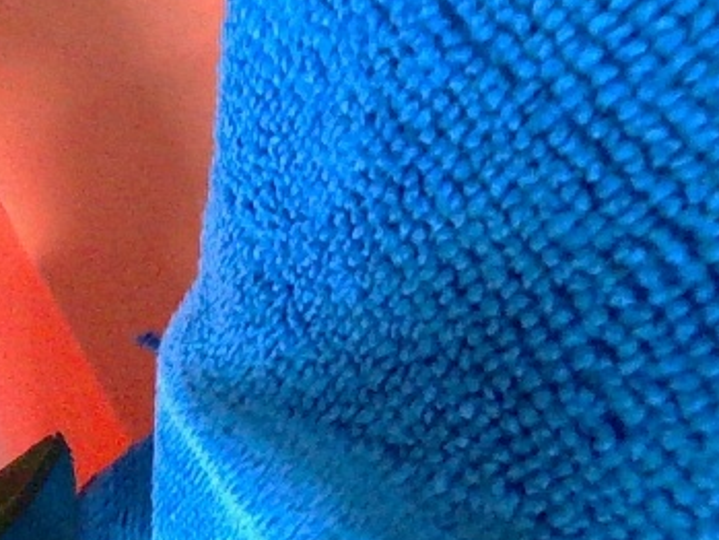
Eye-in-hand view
3D dist the point at (528, 240) to the blue towel at (604, 250) ... 0.6 cm
the point at (717, 200) camera depth ... 6.4 cm
Euclidean the point at (305, 281)–the point at (363, 135) ... 1.6 cm
sensor-to-blue towel at (604, 250) distance ... 6.7 cm
direct distance the point at (717, 200)–the point at (526, 339) ... 1.9 cm
